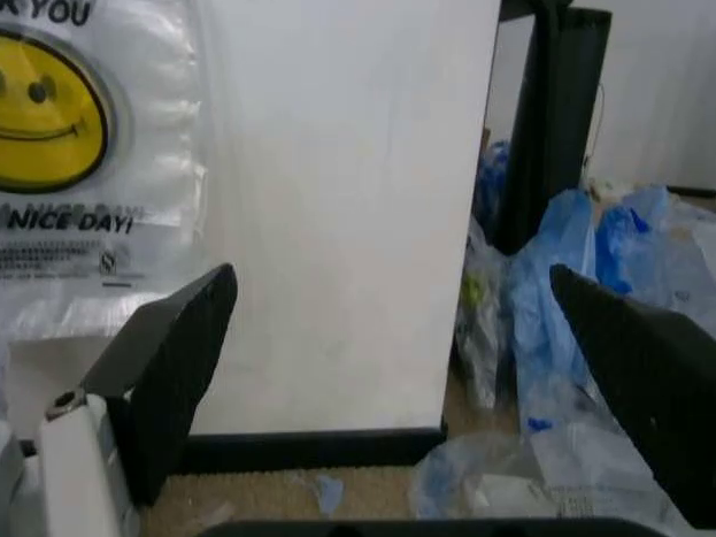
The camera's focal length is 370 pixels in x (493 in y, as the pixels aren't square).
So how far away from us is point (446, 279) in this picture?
approx. 53.5 cm

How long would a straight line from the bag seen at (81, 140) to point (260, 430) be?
approx. 35.8 cm

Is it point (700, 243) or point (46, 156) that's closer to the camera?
point (46, 156)

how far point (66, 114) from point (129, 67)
approx. 7.5 cm

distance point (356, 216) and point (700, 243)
approx. 54.5 cm

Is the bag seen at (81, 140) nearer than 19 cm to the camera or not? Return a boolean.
false

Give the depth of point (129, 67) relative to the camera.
approx. 37.8 cm

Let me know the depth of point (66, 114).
approx. 37.7 cm

